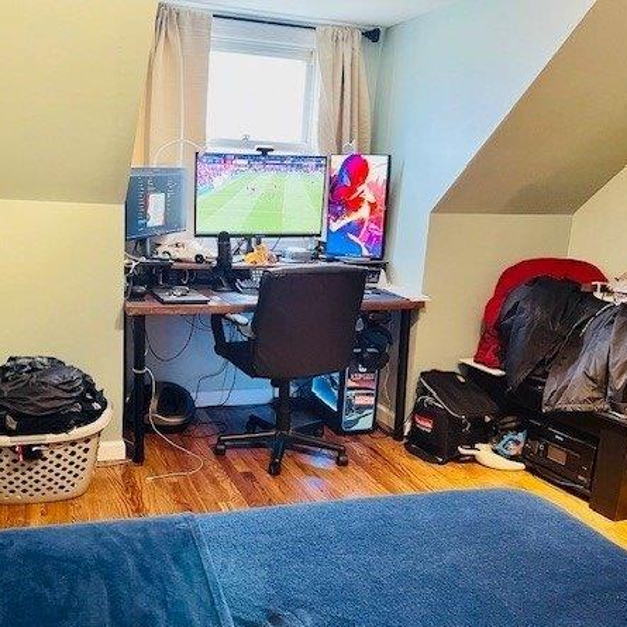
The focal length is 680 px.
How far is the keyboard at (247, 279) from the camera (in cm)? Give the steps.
Opposite edges: (235, 281), (260, 281)
Physical span across the view ≈ 12.9 cm
Span in the image = 260 - 235 = 25 px
Distance from the camera = focal length · physical span / span in the image = 680 · 12.9 / 25 = 350.9 cm
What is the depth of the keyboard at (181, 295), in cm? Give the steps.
Opposite edges: (154, 297), (209, 297)
Physical span across the view ≈ 25.4 cm
Span in the image = 209 - 154 = 55 px
Distance from the camera = focal length · physical span / span in the image = 680 · 25.4 / 55 = 314.0 cm
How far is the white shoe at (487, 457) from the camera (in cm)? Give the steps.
Opposite edges: (458, 447), (525, 468)
Physical span across the view ≈ 34.2 cm
Span in the image = √((525 - 458)² + (468 - 447)²) = 70 px
Distance from the camera = focal length · physical span / span in the image = 680 · 34.2 / 70 = 332.2 cm
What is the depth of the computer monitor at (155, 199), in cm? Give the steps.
Opposite edges: (155, 167), (155, 237)
Physical span across the view ≈ 33.9 cm
Span in the image = 237 - 167 = 70 px
Distance from the camera = focal length · physical span / span in the image = 680 · 33.9 / 70 = 329.3 cm
